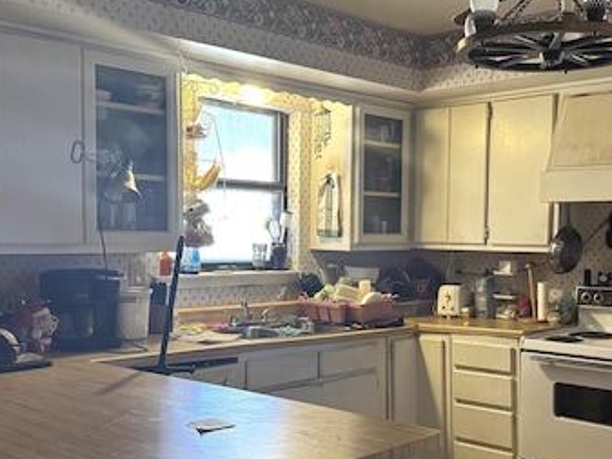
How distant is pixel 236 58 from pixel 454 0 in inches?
42.3

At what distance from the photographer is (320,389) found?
3772 millimetres

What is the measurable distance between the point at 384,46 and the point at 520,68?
6.06ft

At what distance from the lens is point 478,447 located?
13.1ft

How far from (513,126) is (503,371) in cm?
134

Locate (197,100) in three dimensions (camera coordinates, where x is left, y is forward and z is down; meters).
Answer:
(0.54, 4.06, -0.64)

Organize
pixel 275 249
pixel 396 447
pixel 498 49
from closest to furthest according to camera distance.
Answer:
pixel 396 447 < pixel 498 49 < pixel 275 249

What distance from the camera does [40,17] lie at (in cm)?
308

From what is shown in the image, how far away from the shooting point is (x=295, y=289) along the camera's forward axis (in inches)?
176

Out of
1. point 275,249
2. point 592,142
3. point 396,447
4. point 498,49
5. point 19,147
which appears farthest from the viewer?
point 275,249

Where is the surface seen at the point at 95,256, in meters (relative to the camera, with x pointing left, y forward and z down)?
(0.92, 3.59, 0.12)

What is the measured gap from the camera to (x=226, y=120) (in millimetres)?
4321

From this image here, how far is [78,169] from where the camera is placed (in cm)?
326

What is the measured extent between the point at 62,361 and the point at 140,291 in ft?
1.83

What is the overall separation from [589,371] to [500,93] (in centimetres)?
164

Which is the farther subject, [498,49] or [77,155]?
[77,155]

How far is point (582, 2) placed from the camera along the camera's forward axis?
2272 millimetres

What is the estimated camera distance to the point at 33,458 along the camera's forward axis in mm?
1646

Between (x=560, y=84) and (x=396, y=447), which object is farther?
(x=560, y=84)

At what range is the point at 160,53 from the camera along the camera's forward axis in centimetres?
354

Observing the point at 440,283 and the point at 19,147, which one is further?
the point at 440,283

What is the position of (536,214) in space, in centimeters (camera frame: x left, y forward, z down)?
(-123, 417, -8)

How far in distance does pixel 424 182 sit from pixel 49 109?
2305 millimetres
